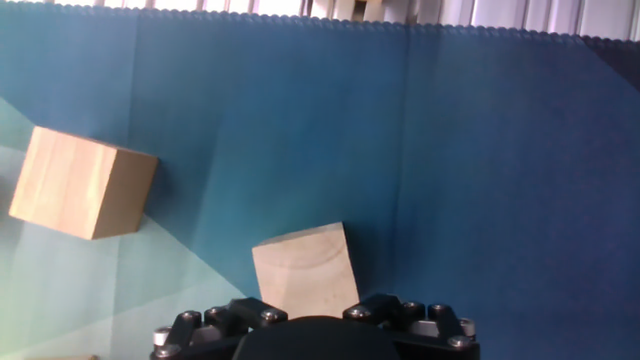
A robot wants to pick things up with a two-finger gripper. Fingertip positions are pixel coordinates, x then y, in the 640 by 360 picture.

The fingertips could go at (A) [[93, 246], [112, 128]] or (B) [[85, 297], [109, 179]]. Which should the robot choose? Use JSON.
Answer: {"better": "A", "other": "finger_hits_object"}

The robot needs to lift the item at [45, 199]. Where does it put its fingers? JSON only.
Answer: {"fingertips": [[80, 242], [100, 124]]}

